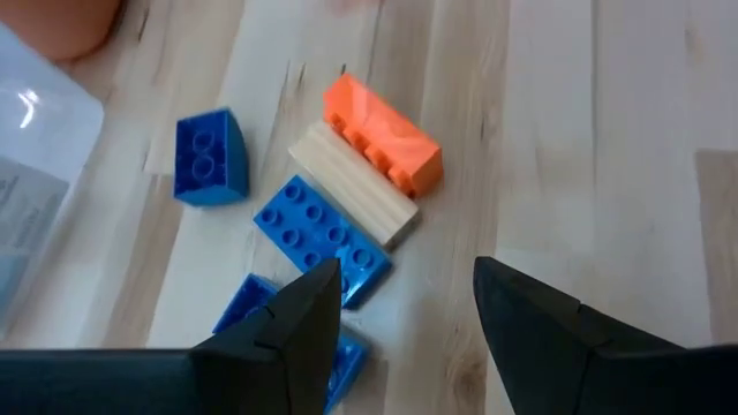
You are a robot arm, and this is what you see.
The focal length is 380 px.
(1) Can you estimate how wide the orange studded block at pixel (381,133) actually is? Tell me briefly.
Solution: Around 2.5 cm across.
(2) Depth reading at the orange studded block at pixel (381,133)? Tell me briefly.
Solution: 17.5 cm.
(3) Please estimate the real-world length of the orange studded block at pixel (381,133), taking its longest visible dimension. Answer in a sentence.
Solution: I make the orange studded block at pixel (381,133) about 7.1 cm.
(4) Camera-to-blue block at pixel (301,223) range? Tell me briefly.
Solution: Maybe 18.3 cm.
